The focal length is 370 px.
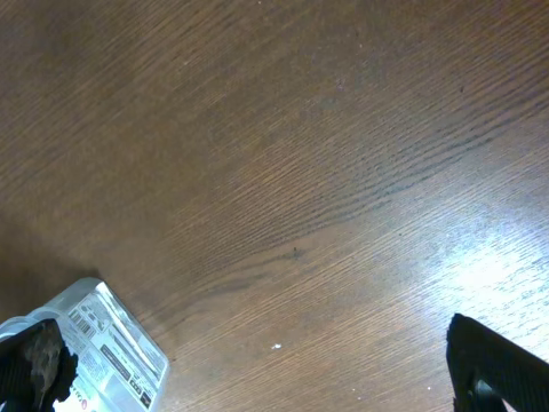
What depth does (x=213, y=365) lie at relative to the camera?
0.321 m

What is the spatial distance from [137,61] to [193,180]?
97 millimetres

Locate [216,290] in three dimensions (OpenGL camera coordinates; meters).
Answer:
(-0.048, -0.070, -0.305)

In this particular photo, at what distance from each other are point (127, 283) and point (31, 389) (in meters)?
0.246

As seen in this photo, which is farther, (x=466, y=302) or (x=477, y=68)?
(x=466, y=302)

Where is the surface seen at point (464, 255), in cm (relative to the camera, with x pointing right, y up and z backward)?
(14.6, -3.8, -29.9)

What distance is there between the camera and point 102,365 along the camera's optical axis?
24.0 cm

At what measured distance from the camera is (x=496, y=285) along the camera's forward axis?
0.304 m

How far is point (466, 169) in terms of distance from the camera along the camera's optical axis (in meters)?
0.284

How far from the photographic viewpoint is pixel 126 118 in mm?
274

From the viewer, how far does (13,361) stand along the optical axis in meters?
0.066

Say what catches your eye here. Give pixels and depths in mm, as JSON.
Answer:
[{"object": "printed label", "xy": [108, 337], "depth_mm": 261}]

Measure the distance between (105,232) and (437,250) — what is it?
0.867 ft

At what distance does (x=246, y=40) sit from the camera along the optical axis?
0.864 ft

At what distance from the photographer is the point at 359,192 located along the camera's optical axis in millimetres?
288

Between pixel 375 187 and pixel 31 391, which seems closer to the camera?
pixel 31 391

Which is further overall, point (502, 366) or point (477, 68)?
point (477, 68)

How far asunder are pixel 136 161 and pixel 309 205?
0.454 feet
